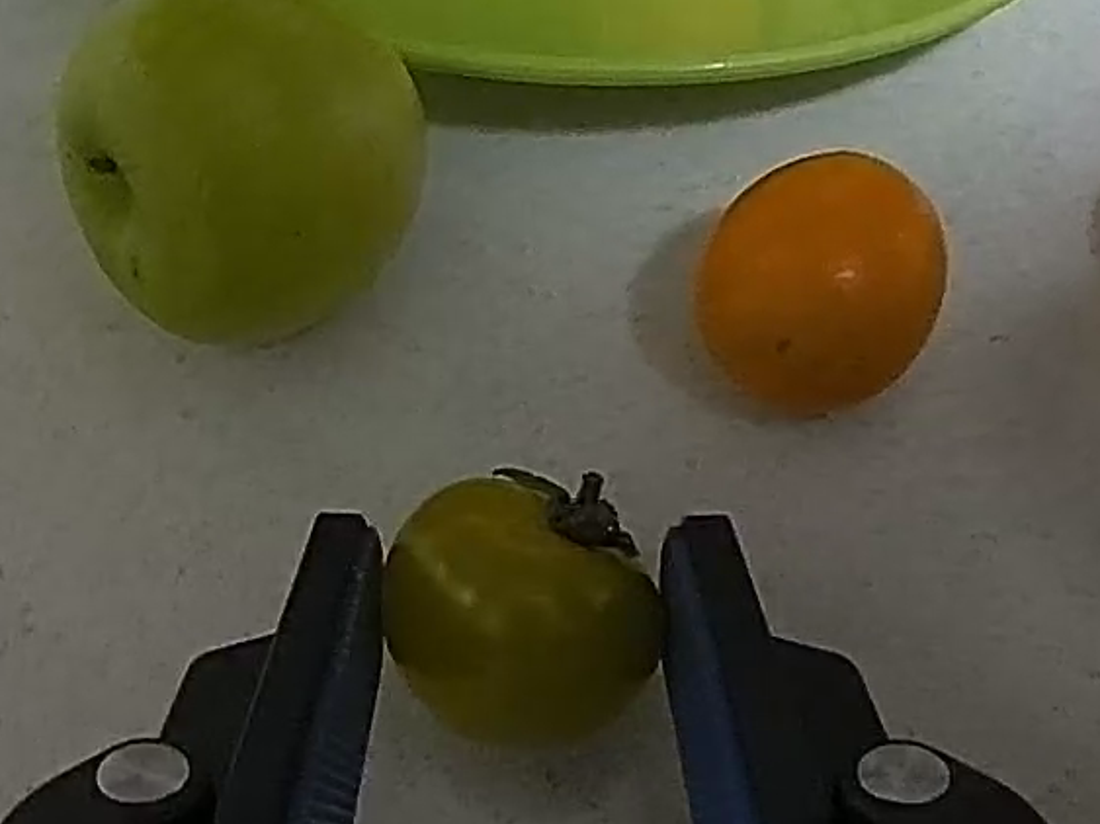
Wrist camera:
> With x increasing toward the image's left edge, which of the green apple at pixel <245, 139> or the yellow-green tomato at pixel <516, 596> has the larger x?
the green apple
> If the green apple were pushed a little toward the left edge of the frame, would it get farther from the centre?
yes
